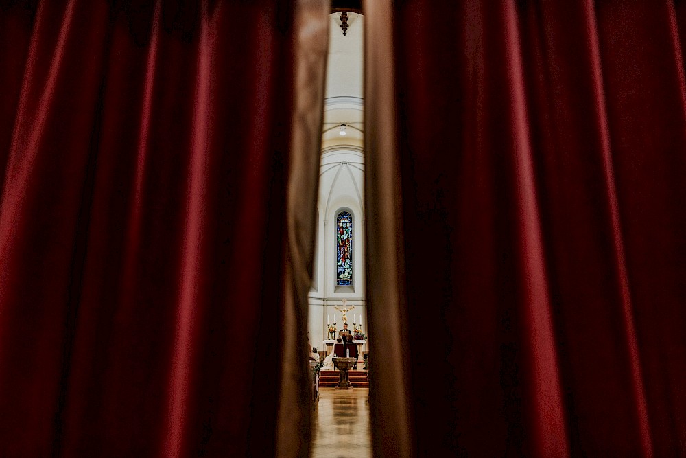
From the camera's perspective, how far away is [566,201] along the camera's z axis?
1184 millimetres

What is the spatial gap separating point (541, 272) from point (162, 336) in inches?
44.2

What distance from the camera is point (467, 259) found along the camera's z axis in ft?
3.73

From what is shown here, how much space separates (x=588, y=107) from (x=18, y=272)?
1794 millimetres

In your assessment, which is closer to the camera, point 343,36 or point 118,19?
point 118,19

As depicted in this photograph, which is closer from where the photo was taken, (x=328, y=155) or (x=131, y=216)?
(x=131, y=216)

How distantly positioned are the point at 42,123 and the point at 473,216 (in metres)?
1.36

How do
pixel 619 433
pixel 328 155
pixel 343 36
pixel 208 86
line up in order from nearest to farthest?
pixel 619 433
pixel 208 86
pixel 343 36
pixel 328 155

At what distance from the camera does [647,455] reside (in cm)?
104

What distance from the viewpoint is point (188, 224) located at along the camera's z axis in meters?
1.20

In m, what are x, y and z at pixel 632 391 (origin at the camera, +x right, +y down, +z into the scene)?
(0.80, 0.45, 1.07)

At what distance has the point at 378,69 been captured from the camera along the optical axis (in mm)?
1262

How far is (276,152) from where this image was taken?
4.03 feet

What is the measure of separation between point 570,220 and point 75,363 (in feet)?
4.95

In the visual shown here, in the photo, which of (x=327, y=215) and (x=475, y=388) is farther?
(x=327, y=215)

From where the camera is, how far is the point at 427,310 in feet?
3.72

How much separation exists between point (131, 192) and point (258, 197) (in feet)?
1.34

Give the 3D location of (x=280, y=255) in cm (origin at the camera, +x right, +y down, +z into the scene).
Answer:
(-19, 8, 117)

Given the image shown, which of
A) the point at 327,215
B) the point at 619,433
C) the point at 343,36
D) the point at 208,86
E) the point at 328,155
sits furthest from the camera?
the point at 327,215

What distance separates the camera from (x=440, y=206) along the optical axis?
1175mm

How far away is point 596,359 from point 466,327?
38 centimetres

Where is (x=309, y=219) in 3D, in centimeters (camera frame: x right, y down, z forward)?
(-11, -3, 121)

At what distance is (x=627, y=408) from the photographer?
1.07 m
